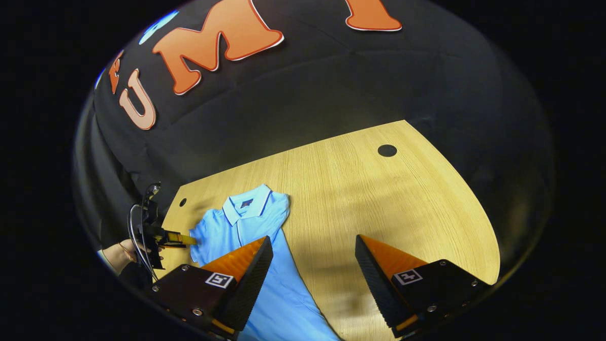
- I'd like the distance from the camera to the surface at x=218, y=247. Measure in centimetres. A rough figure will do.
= 34
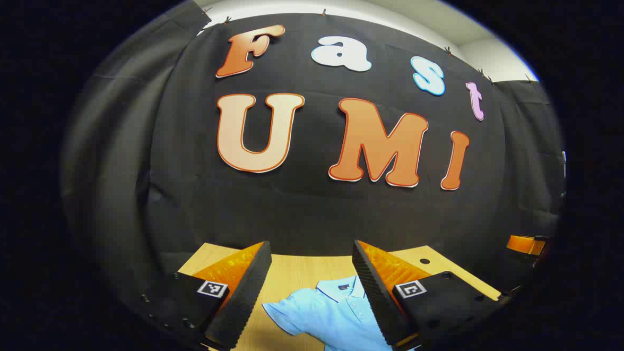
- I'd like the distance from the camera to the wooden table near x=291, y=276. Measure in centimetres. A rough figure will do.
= 52
